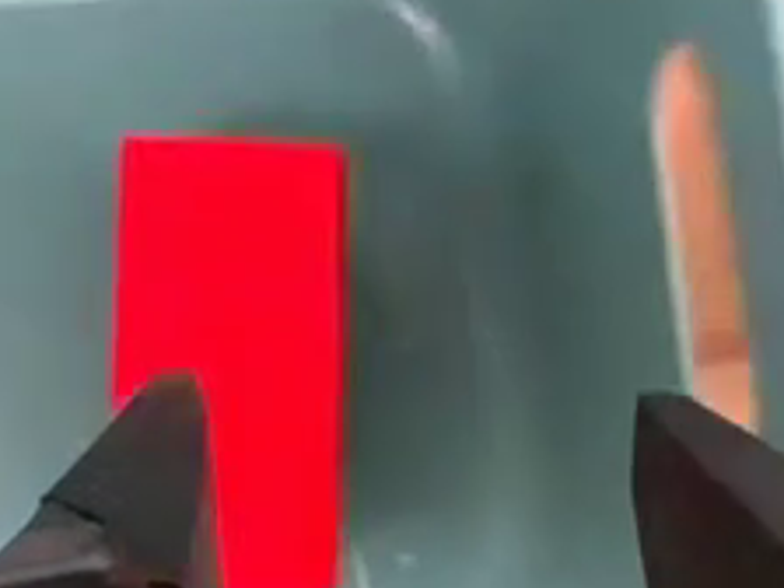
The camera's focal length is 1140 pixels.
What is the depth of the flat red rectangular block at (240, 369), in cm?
14.8
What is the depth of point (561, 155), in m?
0.17
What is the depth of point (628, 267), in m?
0.15
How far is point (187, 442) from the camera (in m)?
0.08
